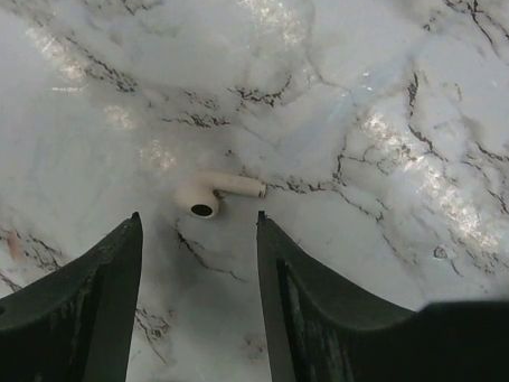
fingertips to the earbud located at (195, 196): 1.4 centimetres.
